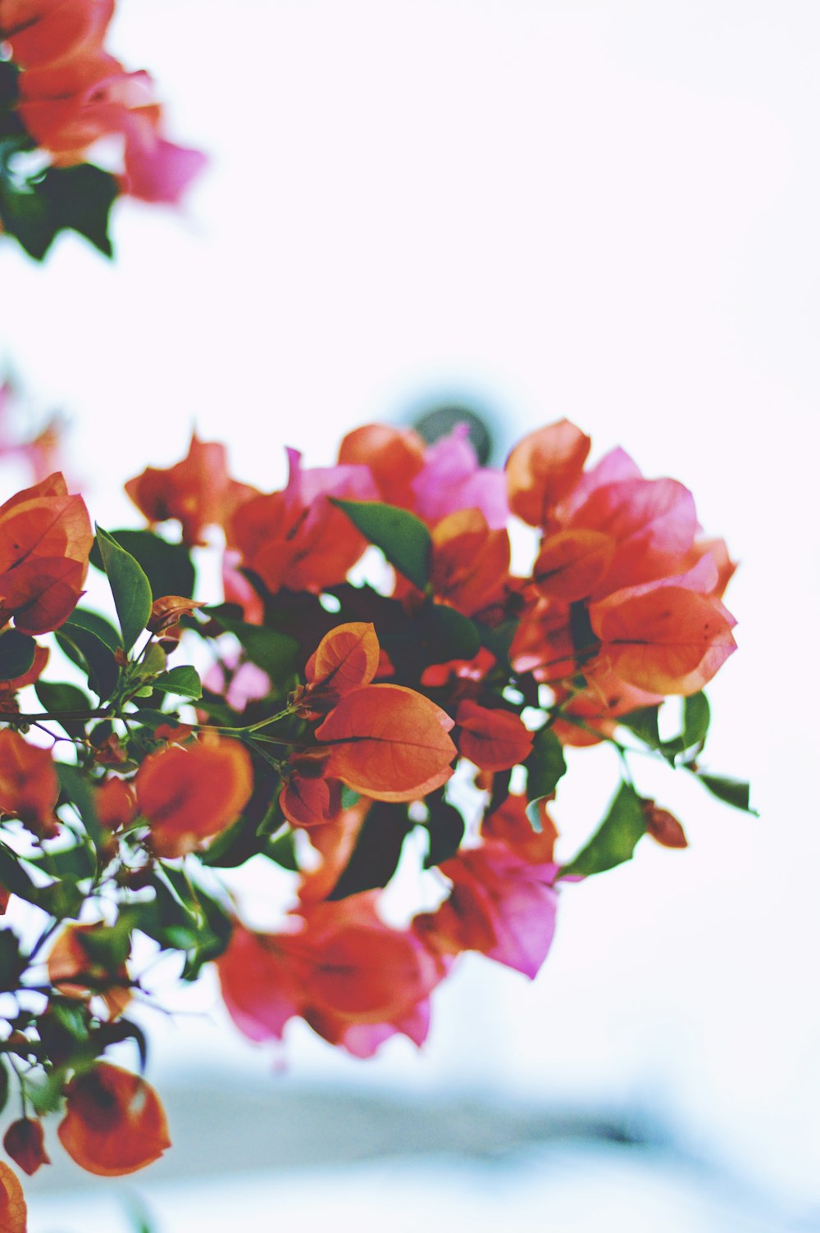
Based on this photo, what's the distance between the green leaf at (126, 589) and the bougainvillea flower at (330, 976) (mm)?
About 136 mm.
Find the true width of the orange petal at (389, 743). In mm, please.
About 27 mm.
Which is farther out, the orange petal at (389, 743) or the bougainvillea flower at (330, 976)?
The bougainvillea flower.
What's your best estimate of how long the bougainvillea flower at (330, 976) is (mm)?
About 66 mm.
